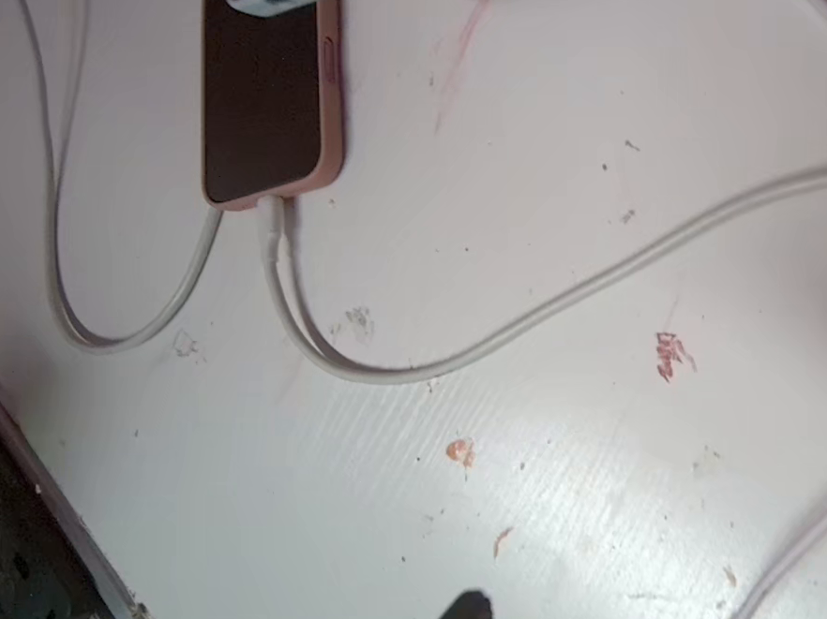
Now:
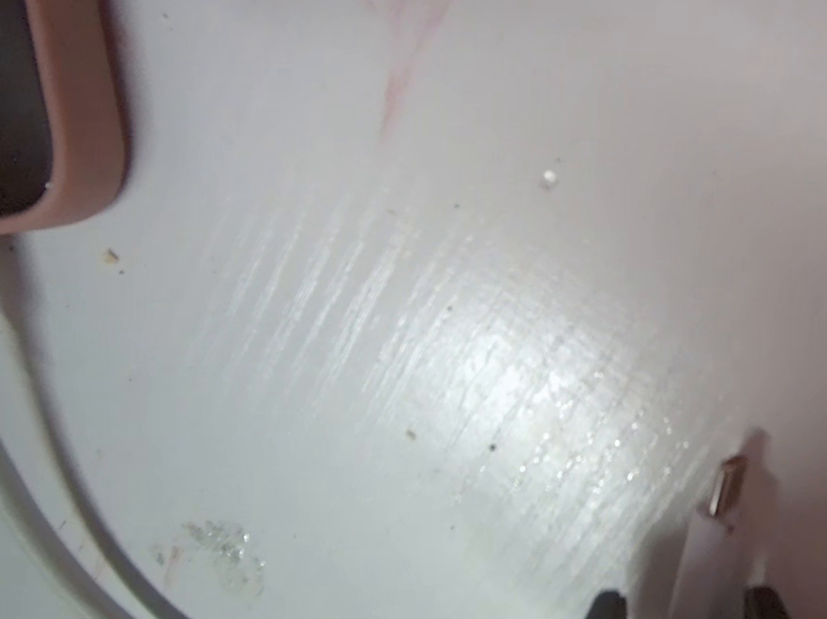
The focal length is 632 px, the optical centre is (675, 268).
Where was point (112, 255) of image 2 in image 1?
[331, 201]
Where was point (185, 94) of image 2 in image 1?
[366, 133]
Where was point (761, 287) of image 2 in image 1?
[559, 164]
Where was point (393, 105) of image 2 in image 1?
[437, 123]
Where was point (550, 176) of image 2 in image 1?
[489, 138]
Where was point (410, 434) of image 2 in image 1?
[435, 250]
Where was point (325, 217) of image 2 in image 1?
[411, 169]
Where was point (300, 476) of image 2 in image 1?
[392, 278]
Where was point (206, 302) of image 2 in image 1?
[364, 212]
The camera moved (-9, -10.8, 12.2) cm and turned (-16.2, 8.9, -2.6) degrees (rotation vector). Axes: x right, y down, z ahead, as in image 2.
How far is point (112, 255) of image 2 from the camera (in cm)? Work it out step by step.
Same point in image 1: (331, 201)
Lens distortion: small
Without the rotation = (331, 201) rotated by (16.2, -8.9, 2.6) degrees = (162, -32)
Parallax in y = -32 - 255 = -287 px
Pixels from centre = -32 - 268 = -300 px
Depth = (focal length · move down - pixels from centre · move ahead) / parallax = (632 · (-10.8) - (-300) · 12.2) / (-287) = (-6825.6 - (-3660)) / (-287) = -3165.6 / (-287) = 11.0 cm
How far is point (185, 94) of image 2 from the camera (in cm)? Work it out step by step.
Same point in image 1: (366, 133)
Lens distortion: small, but non-square pixels can throw off triangulation
Estimated depth ≈ 10.7 cm
